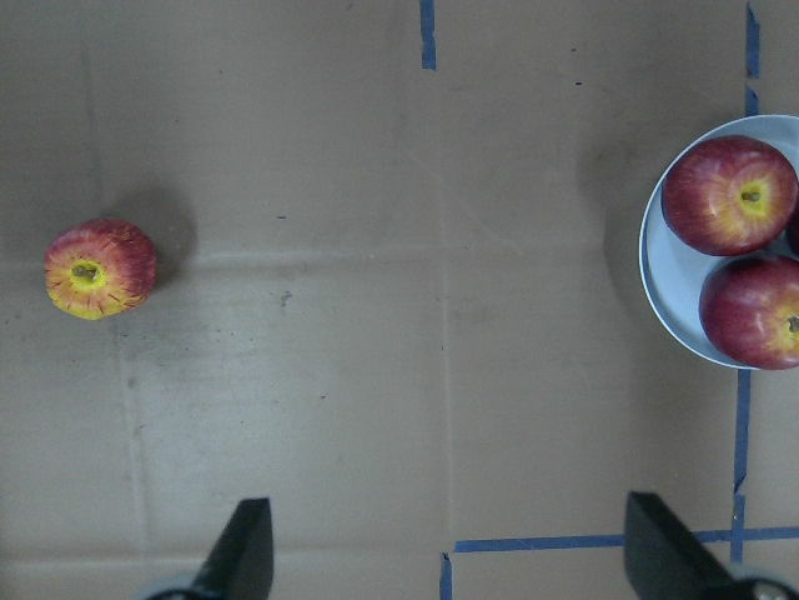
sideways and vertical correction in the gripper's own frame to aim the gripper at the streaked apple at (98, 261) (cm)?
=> Left by 21.1cm; up by 6.1cm
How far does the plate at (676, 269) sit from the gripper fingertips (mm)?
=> 332mm
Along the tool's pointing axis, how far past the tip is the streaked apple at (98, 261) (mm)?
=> 219mm
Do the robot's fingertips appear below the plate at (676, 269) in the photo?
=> Yes
